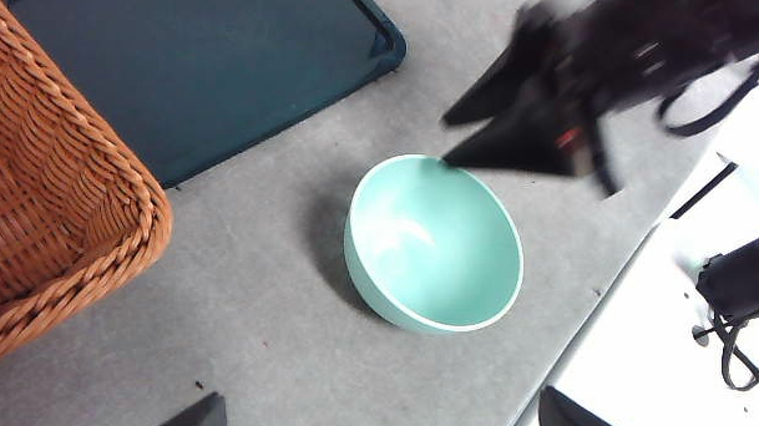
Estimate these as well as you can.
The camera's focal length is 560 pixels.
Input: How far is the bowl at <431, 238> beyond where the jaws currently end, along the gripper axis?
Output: around 11.2 inches
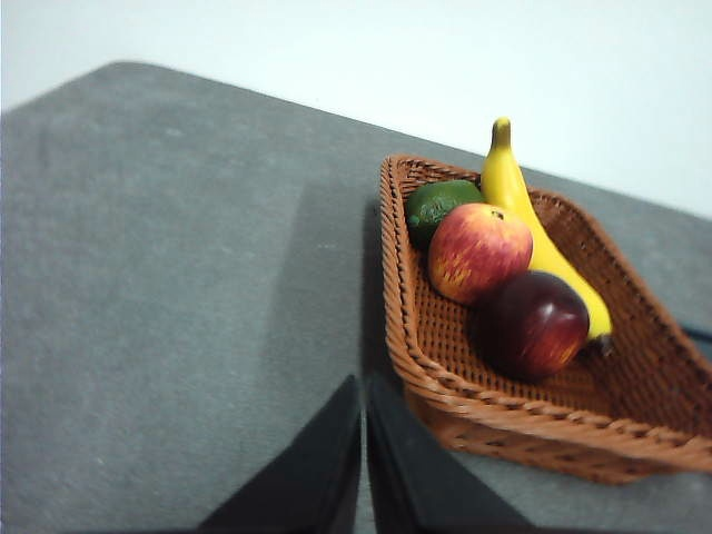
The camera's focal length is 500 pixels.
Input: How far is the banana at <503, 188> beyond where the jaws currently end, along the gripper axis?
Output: around 12.1 inches
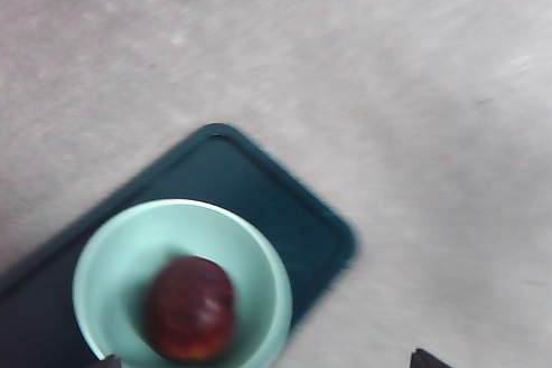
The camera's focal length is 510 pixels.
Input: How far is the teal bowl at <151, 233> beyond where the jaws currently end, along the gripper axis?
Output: around 8.4 inches
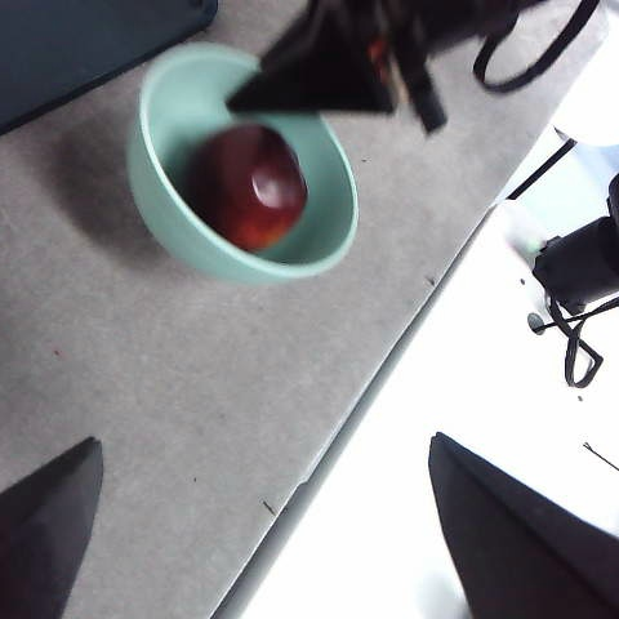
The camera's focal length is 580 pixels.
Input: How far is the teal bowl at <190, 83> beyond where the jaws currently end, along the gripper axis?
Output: around 8.5 inches
